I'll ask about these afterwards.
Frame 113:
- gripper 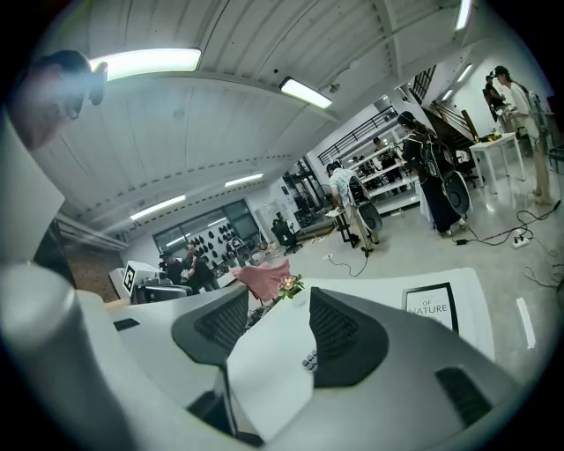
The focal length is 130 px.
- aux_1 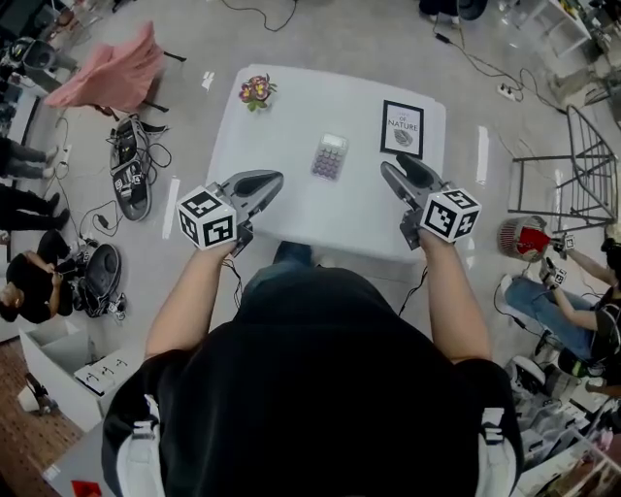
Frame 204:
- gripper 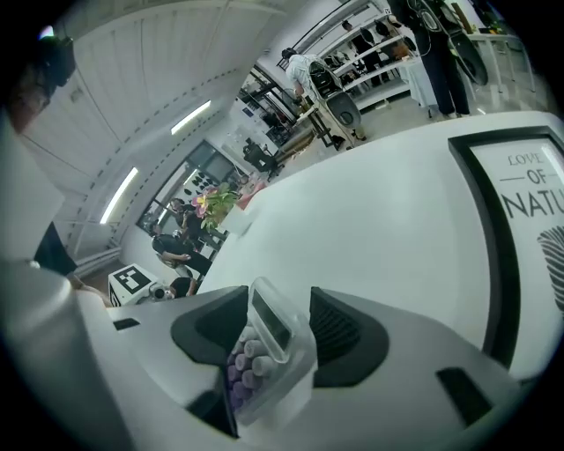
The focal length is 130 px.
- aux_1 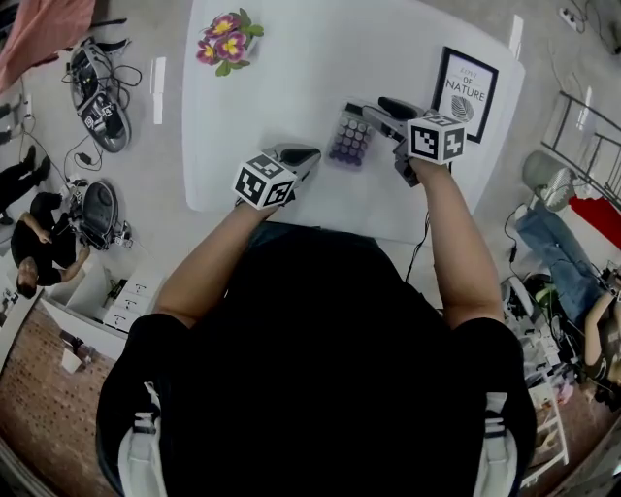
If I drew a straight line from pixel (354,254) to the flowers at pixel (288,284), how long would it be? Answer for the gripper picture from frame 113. 2.10 meters
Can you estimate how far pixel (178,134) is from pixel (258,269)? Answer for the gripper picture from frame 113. 2.21 meters
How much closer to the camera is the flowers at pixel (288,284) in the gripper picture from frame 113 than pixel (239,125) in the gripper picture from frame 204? 3.47 meters
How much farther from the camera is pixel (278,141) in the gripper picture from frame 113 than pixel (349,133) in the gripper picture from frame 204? 1.64 meters
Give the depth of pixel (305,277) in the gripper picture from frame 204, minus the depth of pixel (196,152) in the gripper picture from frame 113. -1.85 meters
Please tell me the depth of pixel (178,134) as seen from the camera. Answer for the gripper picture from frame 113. 1.40 meters
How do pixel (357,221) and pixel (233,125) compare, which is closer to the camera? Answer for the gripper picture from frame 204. pixel (357,221)
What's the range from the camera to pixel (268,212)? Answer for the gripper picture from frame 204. 0.33 meters
